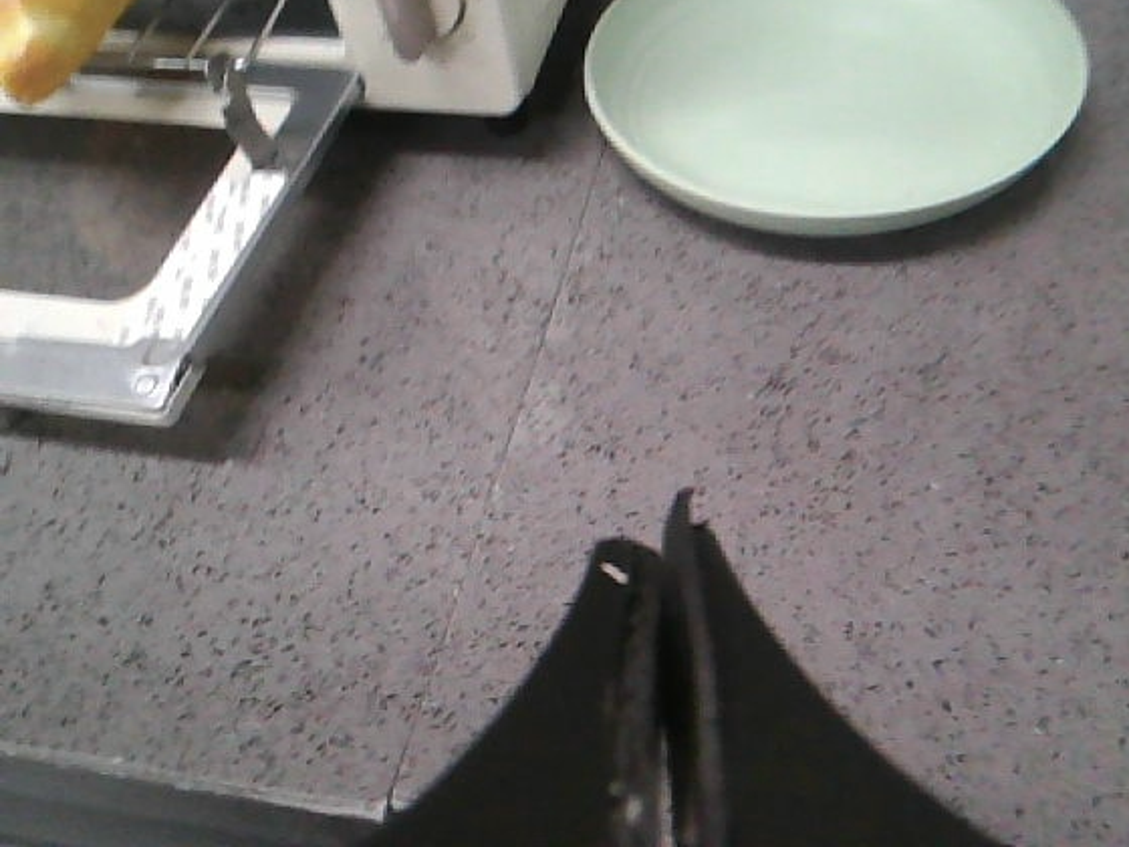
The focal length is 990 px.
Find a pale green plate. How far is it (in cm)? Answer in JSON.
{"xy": [809, 79], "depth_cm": 43.3}
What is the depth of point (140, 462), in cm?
32.8
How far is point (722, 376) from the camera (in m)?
0.33
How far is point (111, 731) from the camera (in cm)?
26.9
